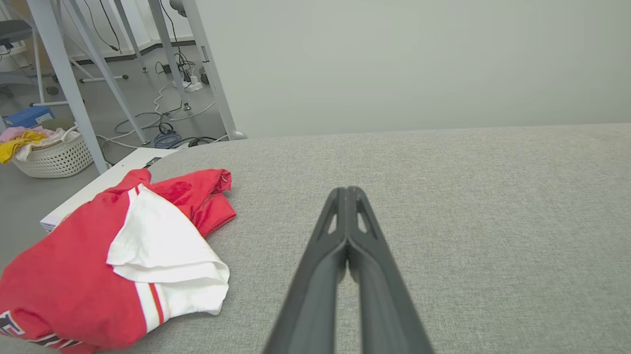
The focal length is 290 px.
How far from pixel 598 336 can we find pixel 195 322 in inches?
11.83

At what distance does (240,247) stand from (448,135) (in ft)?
1.094

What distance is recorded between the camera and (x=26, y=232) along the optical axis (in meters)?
0.909

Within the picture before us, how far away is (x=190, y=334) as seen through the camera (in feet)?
0.751

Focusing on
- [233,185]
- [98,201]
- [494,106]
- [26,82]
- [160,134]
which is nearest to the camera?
[98,201]

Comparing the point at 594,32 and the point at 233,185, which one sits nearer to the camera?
the point at 233,185

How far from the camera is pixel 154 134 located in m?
1.382

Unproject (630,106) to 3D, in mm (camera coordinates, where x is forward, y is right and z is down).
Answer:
(568, 703, -159)

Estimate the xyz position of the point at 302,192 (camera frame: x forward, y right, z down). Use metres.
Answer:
(0.340, -0.015, 0.019)

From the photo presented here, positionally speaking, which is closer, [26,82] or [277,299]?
[277,299]

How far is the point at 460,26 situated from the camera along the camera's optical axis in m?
0.531

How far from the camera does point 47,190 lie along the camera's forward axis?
1.084 metres

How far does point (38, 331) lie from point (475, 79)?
72.5cm

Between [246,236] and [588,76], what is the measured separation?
0.741 metres

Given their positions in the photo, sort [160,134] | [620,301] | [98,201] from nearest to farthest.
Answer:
[620,301] < [98,201] < [160,134]

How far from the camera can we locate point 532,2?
48.5 cm

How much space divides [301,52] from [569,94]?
590 millimetres

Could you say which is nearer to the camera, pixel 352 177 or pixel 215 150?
pixel 352 177

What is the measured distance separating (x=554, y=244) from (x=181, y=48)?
3113 mm

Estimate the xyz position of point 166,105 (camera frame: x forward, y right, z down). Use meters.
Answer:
(1.658, -0.835, -0.407)

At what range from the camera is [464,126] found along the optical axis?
655 mm

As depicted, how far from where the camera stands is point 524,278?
0.219 meters

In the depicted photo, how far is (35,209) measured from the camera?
3.289 feet
